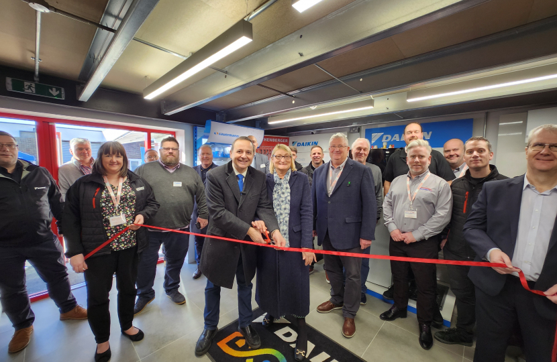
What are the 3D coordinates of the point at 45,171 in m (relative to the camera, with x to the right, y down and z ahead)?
(-2.50, -0.10, 2.28)

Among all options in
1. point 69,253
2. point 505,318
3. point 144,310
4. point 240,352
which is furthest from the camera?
point 144,310

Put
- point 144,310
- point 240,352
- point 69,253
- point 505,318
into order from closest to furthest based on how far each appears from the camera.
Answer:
point 505,318, point 69,253, point 240,352, point 144,310

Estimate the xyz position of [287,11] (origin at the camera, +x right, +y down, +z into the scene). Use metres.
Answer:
(0.08, -1.56, 1.94)

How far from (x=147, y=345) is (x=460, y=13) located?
438 cm

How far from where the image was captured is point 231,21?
212cm

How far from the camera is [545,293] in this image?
1.15 m

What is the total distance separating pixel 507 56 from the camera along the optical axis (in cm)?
236

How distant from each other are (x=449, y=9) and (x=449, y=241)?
2012 mm

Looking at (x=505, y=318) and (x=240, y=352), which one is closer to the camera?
(x=505, y=318)

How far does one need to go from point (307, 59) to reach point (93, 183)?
91.9 inches

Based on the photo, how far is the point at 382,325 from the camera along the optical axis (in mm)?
2395

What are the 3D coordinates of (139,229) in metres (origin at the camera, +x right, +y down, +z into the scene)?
(-1.30, 0.46, 2.00)

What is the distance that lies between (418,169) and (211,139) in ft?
14.5

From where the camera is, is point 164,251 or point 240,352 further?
point 164,251

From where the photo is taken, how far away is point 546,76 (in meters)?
2.82

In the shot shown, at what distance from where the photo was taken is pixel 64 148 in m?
3.68

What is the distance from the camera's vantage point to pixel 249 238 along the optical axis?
6.72ft

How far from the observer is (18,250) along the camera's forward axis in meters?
2.07

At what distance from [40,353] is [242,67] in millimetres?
3782

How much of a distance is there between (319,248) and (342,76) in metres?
3.19

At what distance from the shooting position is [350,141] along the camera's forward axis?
7352 millimetres

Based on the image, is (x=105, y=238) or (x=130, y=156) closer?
(x=105, y=238)
